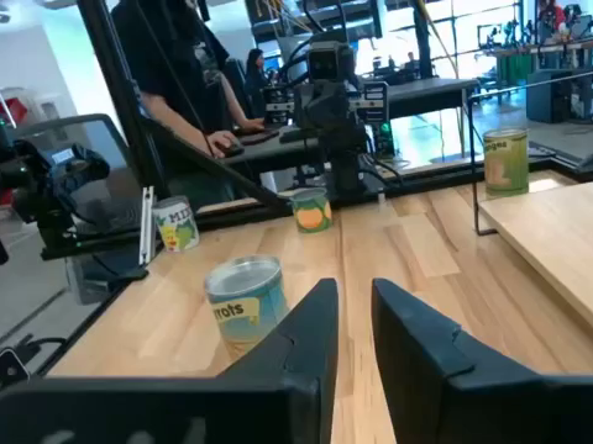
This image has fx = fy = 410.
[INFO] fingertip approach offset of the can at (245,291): 19 centimeters
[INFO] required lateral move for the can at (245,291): Left
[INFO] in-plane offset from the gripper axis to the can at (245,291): Left by 7 centimeters, down by 11 centimeters
